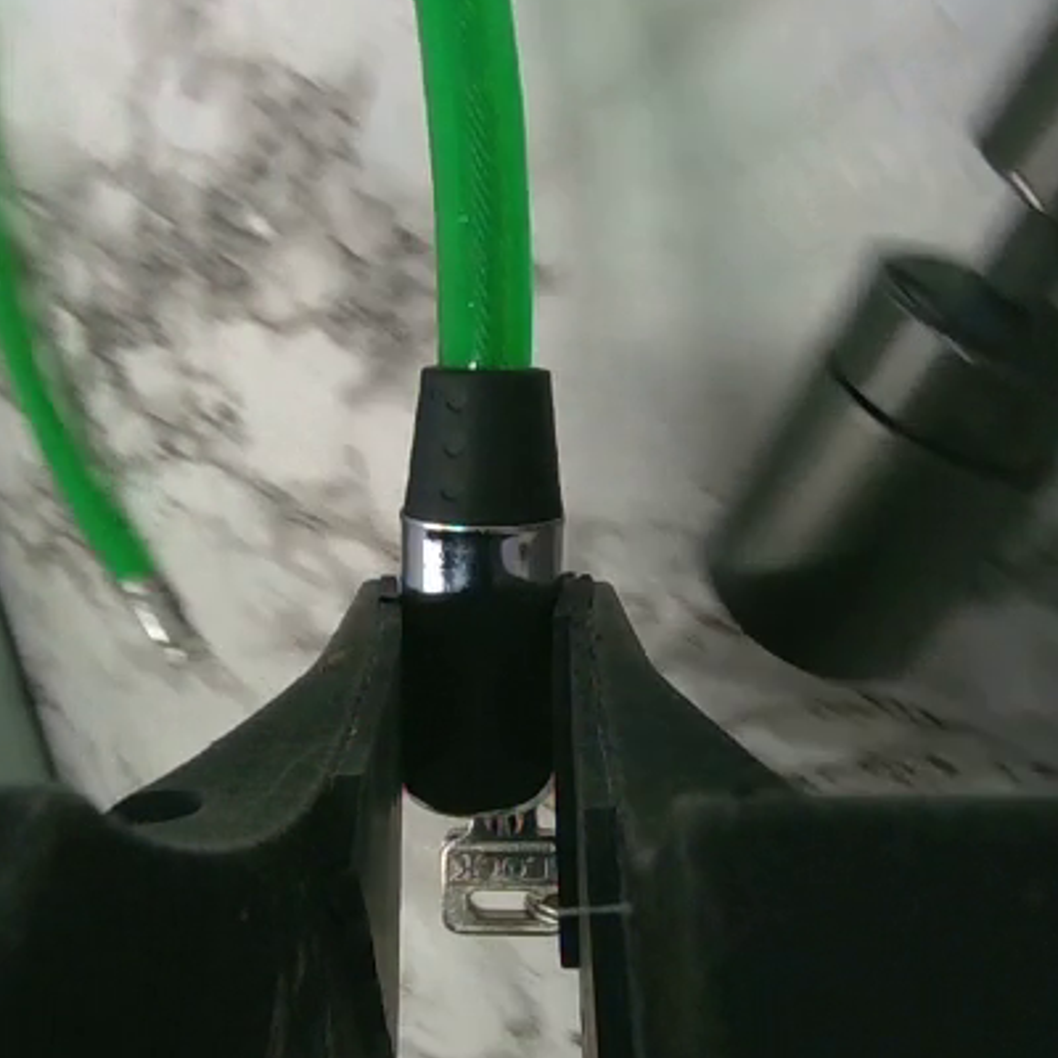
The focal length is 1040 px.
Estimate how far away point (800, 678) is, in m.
0.157
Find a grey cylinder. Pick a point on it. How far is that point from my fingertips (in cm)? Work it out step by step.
Where the fingertips would meet: at (507, 609), depth ≈ 14.9 cm
Grey cylinder: at (905, 458), depth ≈ 9.8 cm
Ahead = object depth − fingertip depth = 9.8 − 14.9 = -5.1 cm
Right of the fingertips ≈ 4.0 cm
Down from the fingertips ≈ -2.1 cm
Straight-line distance = √(ahead² + right² + down²) = √((-5.1)² + 4.0² + (-2.1)²) = 6.8 cm
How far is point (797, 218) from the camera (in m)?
0.136
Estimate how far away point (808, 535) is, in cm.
10.7
